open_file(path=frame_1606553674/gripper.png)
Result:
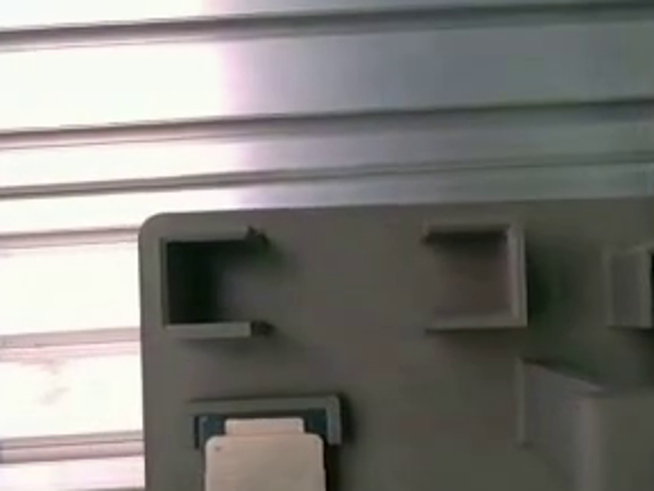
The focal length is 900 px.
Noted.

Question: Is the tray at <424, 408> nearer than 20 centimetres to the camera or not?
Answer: Nope

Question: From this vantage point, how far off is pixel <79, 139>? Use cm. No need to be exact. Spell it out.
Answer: Thirty-six centimetres

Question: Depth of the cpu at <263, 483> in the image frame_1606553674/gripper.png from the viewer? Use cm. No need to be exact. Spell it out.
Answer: Thirty-two centimetres

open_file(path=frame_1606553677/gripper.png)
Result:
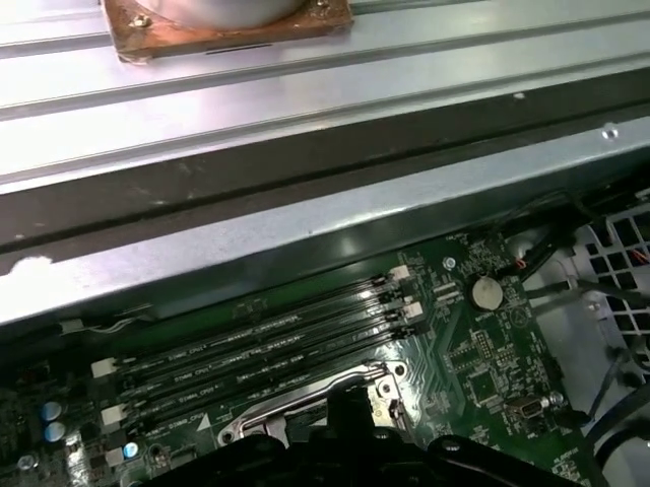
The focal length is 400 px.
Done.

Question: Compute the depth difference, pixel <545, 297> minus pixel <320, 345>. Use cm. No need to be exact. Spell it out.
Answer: Six centimetres

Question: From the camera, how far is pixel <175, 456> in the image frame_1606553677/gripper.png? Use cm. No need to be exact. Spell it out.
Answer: Nineteen centimetres

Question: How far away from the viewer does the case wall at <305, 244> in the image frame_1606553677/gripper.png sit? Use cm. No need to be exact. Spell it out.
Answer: Seven centimetres

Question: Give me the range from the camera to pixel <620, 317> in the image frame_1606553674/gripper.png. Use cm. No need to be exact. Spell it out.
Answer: Thirty-two centimetres

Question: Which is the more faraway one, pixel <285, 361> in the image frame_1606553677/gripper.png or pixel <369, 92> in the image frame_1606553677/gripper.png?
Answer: Pixel <369, 92> in the image frame_1606553677/gripper.png

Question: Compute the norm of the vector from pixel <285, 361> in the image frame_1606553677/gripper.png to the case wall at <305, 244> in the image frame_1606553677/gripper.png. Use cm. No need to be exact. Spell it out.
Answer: Fifteen centimetres

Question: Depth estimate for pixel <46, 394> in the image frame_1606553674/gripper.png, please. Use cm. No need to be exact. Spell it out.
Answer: Thirty-five centimetres

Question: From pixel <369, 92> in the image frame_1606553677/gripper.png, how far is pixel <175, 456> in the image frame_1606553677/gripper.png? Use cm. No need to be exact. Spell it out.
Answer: Twenty-five centimetres

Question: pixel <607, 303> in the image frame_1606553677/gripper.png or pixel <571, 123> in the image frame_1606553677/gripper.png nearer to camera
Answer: Pixel <571, 123> in the image frame_1606553677/gripper.png

